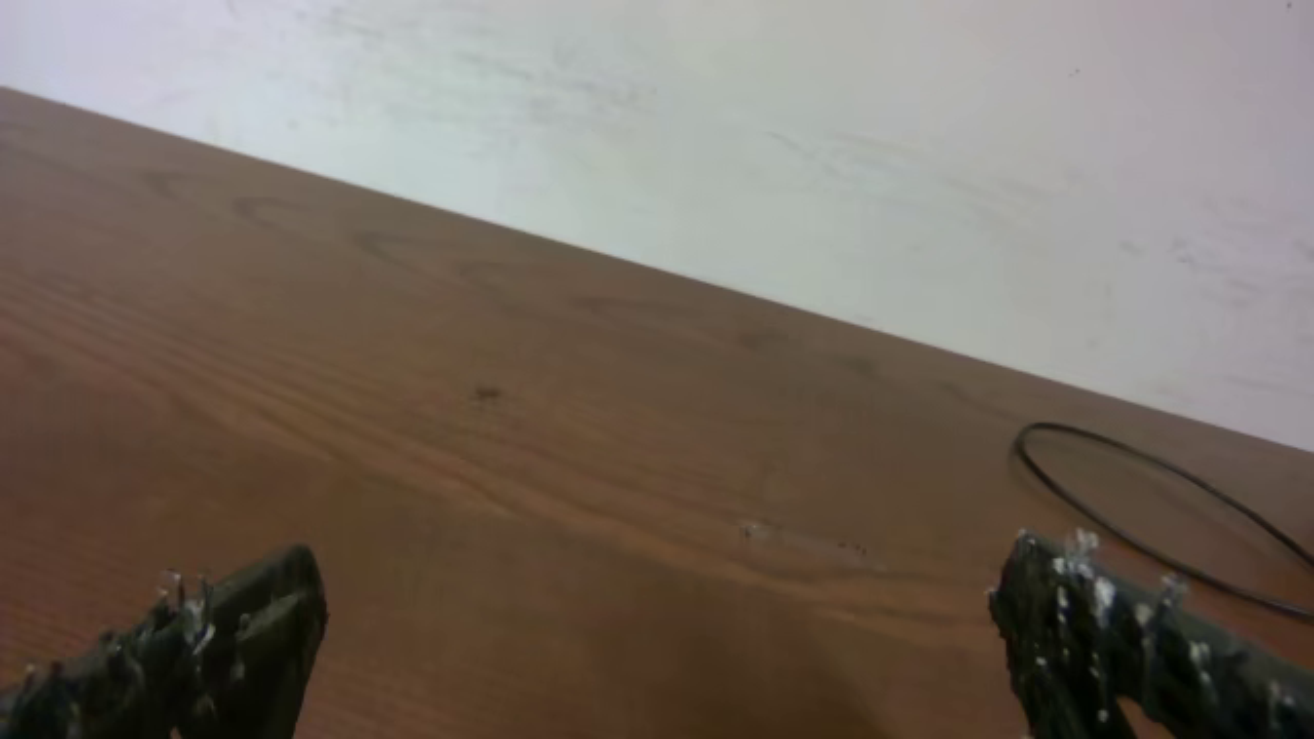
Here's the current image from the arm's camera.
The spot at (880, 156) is 143 millimetres above the work surface.
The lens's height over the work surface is 246 millimetres.
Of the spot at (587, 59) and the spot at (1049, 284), the spot at (1049, 284) is lower.
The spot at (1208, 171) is 193 millimetres above the work surface.
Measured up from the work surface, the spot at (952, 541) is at 0 millimetres.
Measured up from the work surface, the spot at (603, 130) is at 107 millimetres.
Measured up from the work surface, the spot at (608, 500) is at 0 millimetres.
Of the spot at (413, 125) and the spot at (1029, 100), the spot at (413, 125) is lower.
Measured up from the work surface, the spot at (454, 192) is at 16 millimetres.
